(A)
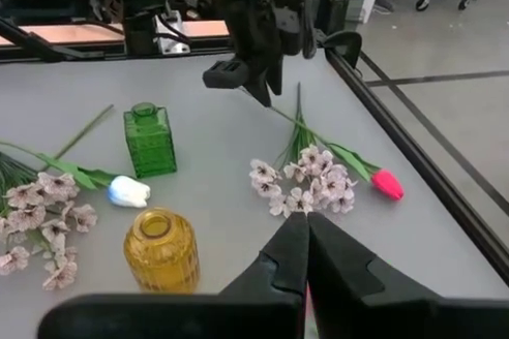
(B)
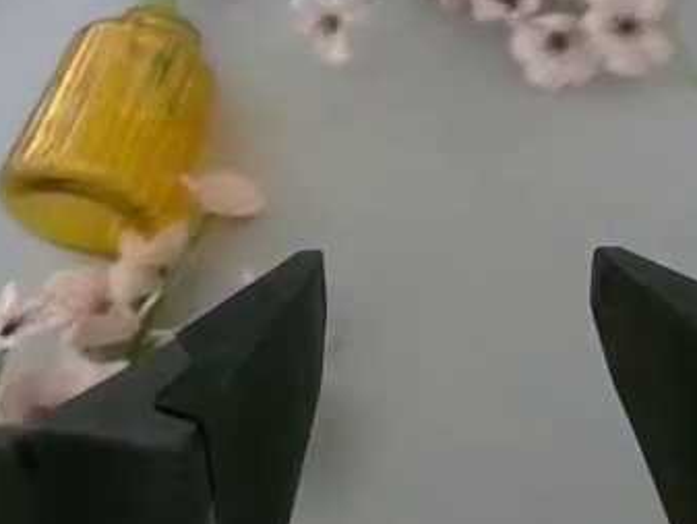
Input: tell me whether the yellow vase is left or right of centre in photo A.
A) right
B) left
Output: B)
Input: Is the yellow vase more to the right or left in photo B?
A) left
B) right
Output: A)
